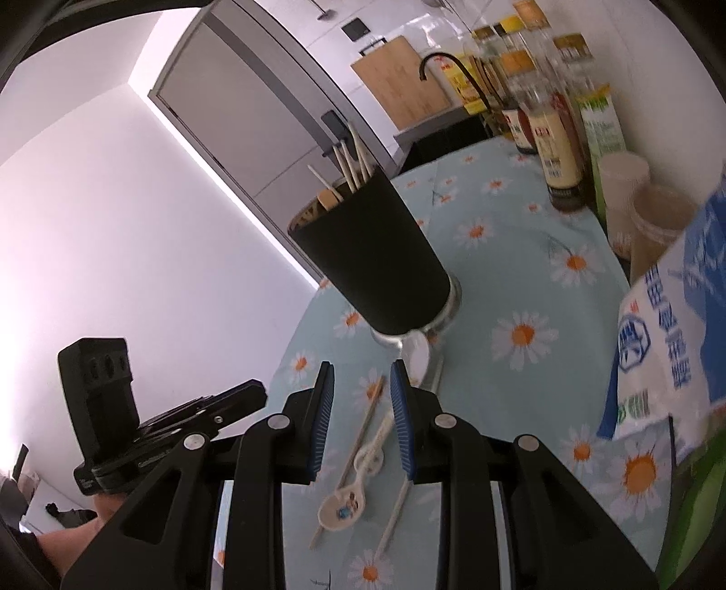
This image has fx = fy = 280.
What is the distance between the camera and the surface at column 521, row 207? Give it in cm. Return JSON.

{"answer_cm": 31.8}

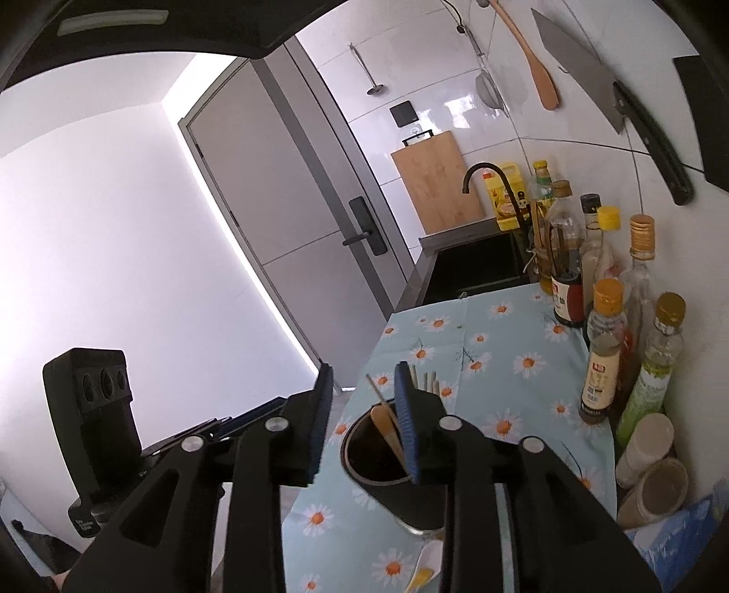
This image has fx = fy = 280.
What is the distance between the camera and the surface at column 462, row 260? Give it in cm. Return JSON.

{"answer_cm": 101.5}

